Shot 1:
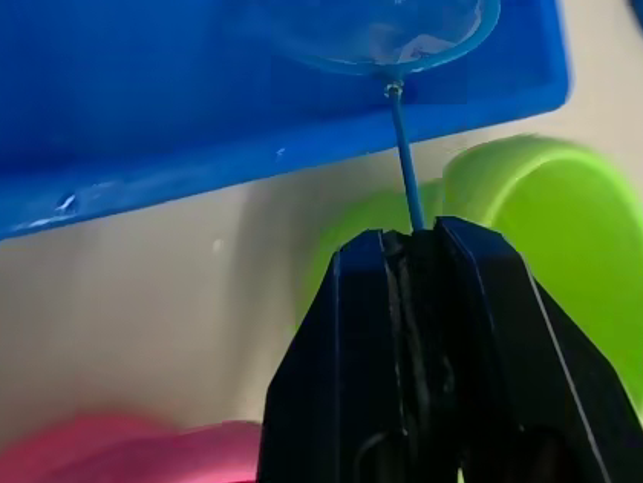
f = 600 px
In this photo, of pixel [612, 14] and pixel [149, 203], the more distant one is pixel [612, 14].
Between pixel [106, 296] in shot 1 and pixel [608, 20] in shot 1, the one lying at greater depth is pixel [608, 20] in shot 1.
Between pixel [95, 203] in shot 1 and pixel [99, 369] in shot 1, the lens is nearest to pixel [95, 203] in shot 1.
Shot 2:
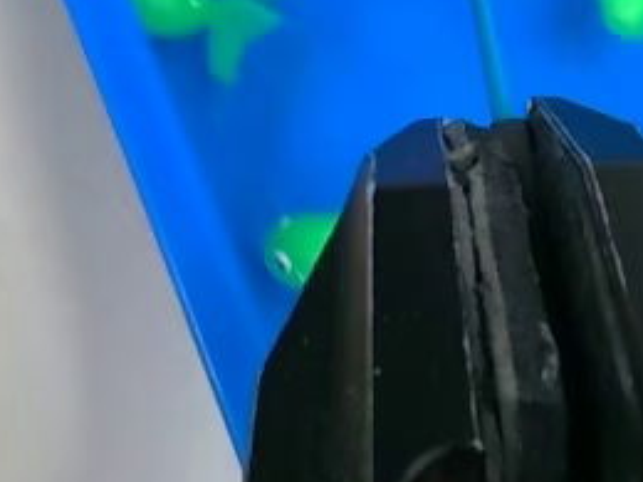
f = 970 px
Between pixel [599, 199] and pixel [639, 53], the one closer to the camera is pixel [599, 199].
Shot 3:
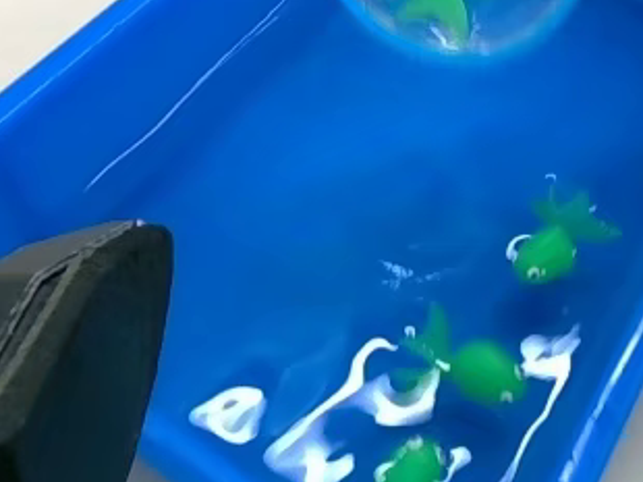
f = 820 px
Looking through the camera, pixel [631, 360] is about 0.18 meters away.
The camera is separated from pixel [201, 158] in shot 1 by 0.15 meters.
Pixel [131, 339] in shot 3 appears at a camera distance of 0.08 meters.
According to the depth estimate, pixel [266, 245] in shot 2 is 0.22 meters from the camera.
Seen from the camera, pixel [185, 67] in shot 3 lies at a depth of 0.26 meters.
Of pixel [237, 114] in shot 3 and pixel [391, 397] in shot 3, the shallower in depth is pixel [391, 397] in shot 3.
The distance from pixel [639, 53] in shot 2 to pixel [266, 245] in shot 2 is 0.10 meters.
